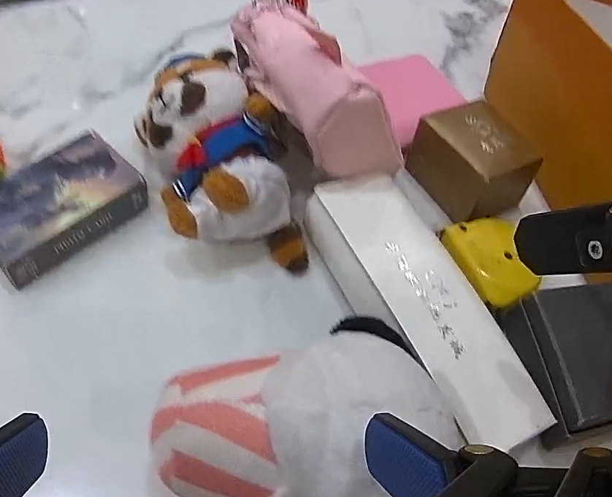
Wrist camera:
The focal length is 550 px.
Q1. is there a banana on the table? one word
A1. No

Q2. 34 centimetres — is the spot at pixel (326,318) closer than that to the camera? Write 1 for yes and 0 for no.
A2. 1

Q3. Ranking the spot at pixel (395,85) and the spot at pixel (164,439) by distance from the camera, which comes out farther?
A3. the spot at pixel (395,85)

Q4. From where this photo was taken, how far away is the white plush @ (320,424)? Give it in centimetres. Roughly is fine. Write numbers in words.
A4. sixteen centimetres

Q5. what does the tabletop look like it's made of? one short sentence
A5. It looks like white marble with grey veins.

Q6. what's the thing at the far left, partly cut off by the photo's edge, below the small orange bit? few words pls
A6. A dark box with a purplish scenic picture

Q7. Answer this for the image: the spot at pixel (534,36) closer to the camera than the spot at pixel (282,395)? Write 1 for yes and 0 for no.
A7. 0

